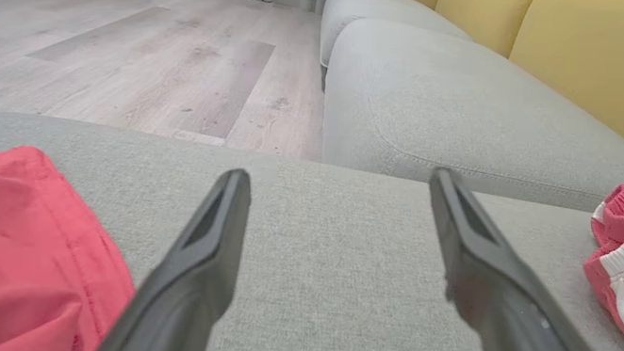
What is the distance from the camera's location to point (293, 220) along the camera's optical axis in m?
0.323

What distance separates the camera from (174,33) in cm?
210.7

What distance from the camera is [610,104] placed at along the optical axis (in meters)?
0.992

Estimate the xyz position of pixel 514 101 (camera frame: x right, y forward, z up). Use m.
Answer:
(0.373, 0.823, 0.137)

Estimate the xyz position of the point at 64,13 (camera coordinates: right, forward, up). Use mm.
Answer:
(-1081, 2015, 711)

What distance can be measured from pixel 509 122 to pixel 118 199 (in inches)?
23.85

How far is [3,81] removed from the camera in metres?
1.298

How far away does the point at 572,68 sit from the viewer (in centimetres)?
117.7

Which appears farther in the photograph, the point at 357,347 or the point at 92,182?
the point at 92,182

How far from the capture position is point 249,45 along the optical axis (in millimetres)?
2173

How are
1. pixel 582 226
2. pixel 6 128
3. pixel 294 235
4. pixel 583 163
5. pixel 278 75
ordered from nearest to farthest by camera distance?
pixel 294 235 < pixel 6 128 < pixel 582 226 < pixel 583 163 < pixel 278 75

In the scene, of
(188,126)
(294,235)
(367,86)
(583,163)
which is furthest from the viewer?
(188,126)

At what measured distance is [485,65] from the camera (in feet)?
3.627

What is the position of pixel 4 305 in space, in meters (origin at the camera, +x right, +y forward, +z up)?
(-0.109, 0.170, -0.046)

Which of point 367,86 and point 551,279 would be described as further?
point 367,86

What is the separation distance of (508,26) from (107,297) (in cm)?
171.0

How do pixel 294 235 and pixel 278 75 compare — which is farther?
pixel 278 75

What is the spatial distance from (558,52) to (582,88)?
8.19 inches

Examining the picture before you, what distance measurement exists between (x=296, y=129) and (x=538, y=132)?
32.78 inches

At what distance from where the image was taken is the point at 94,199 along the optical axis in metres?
0.300

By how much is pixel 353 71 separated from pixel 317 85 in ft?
2.910

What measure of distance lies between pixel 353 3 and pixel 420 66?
41.23 inches

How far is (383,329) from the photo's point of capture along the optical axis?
0.249m
